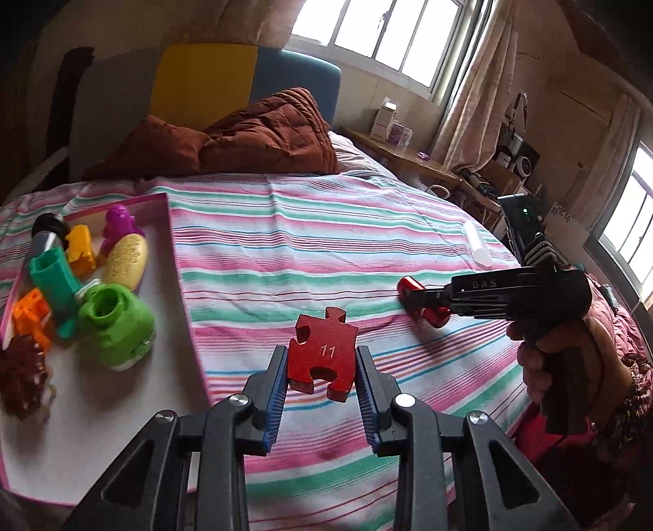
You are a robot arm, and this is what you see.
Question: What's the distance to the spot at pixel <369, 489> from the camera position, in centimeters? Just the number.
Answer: 12

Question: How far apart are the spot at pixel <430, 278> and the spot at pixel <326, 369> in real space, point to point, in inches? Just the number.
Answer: 11

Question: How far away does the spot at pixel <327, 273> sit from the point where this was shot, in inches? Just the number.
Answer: 11

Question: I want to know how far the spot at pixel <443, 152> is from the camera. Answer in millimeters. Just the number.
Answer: 1402

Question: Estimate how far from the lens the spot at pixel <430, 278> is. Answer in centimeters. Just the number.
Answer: 33

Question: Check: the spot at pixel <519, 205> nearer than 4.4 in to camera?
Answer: No

